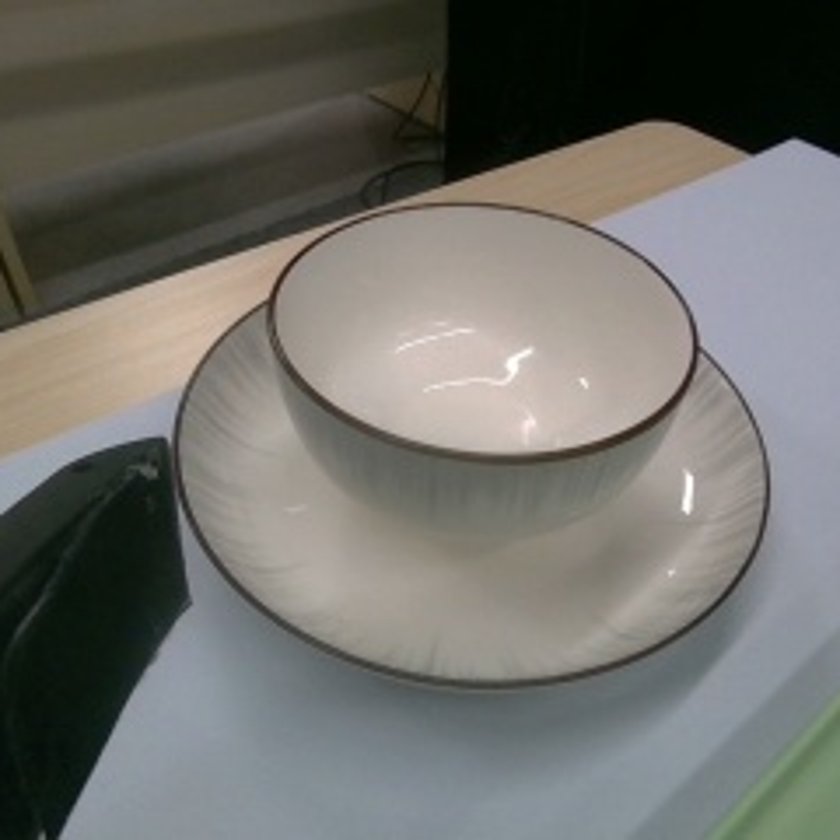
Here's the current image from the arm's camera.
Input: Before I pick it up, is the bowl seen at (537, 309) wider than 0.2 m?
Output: No.
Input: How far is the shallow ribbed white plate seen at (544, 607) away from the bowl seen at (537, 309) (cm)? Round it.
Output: About 9 cm.
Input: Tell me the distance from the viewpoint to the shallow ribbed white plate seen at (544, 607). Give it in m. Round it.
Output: About 0.22 m.
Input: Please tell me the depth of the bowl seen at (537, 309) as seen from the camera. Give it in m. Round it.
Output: About 0.25 m.
